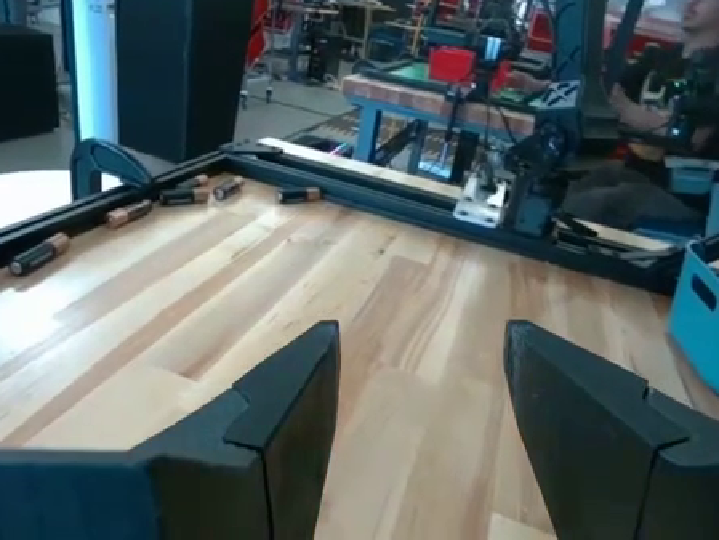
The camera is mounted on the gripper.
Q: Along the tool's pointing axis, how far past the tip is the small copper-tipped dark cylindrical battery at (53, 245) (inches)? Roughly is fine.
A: Around 11 inches forward.
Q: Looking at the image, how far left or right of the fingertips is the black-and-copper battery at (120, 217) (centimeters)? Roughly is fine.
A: For the black-and-copper battery at (120, 217): 24 centimeters to the left.
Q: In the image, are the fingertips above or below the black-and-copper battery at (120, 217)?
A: In the image, the fingertips are below the black-and-copper battery at (120, 217).
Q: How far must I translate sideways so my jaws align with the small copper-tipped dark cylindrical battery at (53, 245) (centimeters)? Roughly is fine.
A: Roughly 26 centimeters to the left.
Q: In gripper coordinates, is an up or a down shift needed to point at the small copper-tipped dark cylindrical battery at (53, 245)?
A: For pointing at the small copper-tipped dark cylindrical battery at (53, 245), the required vertical shift in the gripper frame is down.
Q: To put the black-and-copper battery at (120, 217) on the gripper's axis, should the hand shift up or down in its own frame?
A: In the end effector's frame, the vertical direction toward the black-and-copper battery at (120, 217) is down.
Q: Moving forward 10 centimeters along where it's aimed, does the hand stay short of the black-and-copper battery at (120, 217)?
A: yes
